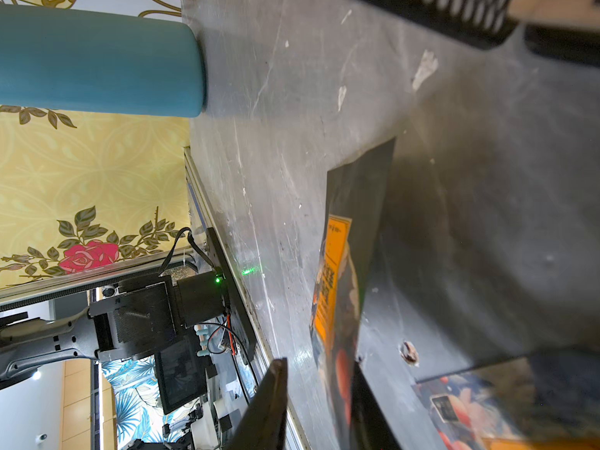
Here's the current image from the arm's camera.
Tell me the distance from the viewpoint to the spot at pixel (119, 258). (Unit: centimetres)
Somewhere near 65.6 cm.
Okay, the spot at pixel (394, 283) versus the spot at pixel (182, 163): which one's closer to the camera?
The spot at pixel (394, 283), by the look of it.
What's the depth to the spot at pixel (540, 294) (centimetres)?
It's about 6.7 cm away.
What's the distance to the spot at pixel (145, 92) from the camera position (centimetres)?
About 29.3 cm.
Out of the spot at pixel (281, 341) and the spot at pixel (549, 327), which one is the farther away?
the spot at pixel (281, 341)
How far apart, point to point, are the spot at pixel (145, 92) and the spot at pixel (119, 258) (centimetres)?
Looks like 50.4 cm.
